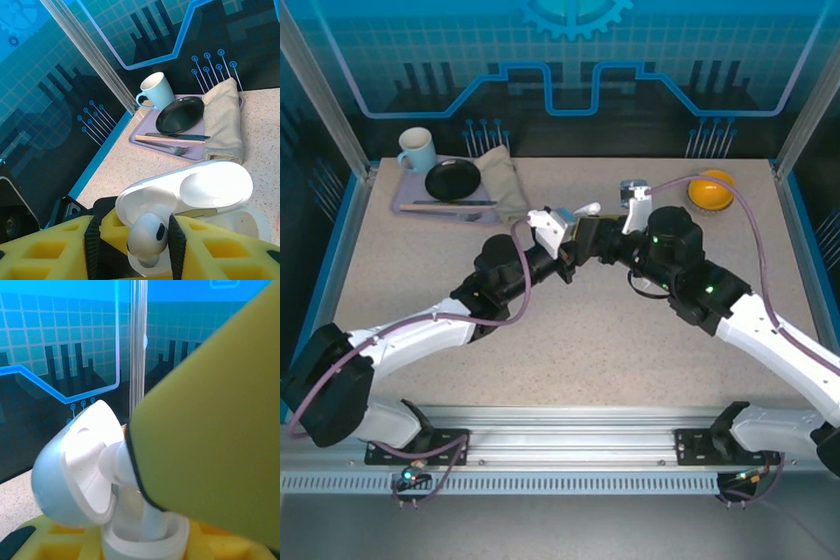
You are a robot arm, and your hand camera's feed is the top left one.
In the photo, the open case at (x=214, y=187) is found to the right of the gripper.
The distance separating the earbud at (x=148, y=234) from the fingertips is 0.8 cm.
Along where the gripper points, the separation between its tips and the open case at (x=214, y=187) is 1.0 cm.
